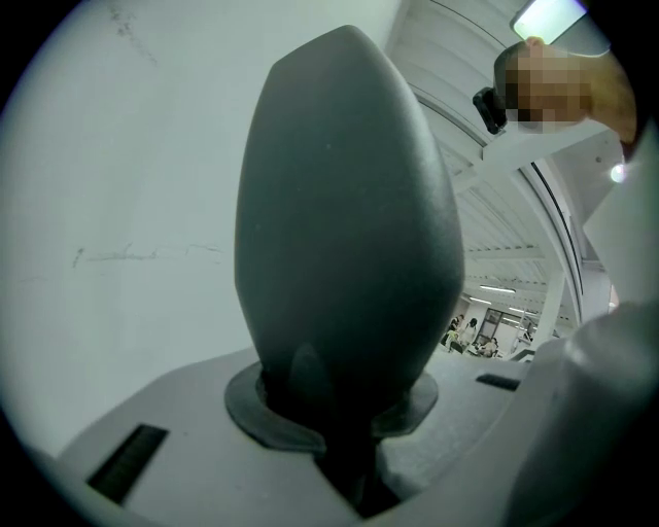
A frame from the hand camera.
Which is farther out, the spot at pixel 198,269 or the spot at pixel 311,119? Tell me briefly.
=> Farther: the spot at pixel 198,269
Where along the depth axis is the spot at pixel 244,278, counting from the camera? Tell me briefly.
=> Close to 0.067 metres.
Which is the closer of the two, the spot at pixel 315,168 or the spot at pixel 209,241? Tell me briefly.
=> The nearer one is the spot at pixel 315,168.
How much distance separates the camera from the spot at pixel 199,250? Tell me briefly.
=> Approximately 0.183 metres.
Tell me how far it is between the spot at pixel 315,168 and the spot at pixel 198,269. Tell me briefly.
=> I'd say 0.236 metres.
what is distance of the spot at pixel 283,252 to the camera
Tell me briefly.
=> About 0.065 metres from the camera.
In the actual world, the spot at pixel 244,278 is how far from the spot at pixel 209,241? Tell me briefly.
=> Around 0.196 metres, point to point.
